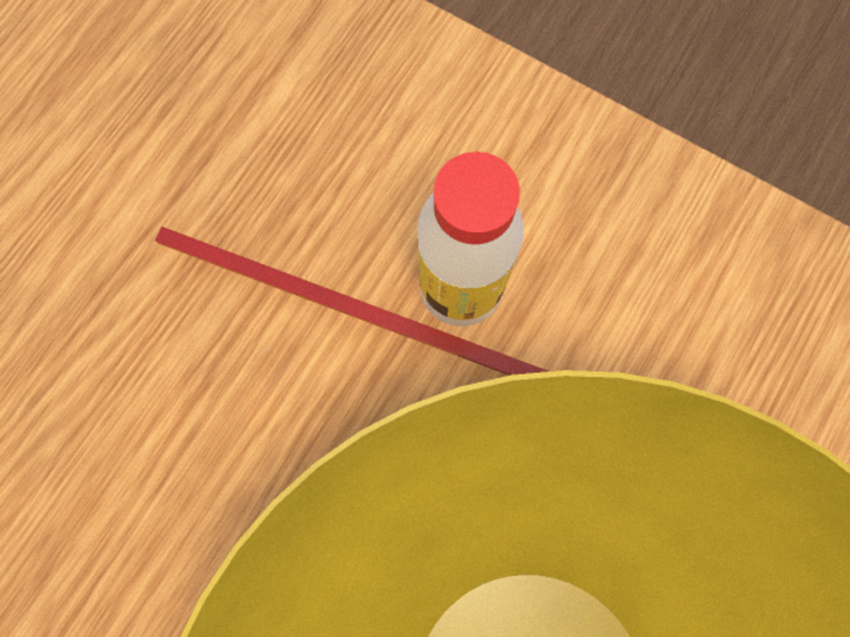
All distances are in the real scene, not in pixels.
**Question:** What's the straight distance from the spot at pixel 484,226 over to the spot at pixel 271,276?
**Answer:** 154 mm

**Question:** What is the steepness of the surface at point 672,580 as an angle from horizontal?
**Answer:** 48°

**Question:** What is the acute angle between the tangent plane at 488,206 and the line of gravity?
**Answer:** 90°

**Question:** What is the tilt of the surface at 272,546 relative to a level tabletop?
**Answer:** 78°

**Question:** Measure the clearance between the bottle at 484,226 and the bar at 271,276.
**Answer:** 5 mm

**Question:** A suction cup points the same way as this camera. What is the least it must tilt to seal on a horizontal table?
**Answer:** 13°

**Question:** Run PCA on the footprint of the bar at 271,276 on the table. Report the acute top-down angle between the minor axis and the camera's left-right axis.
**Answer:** 68°

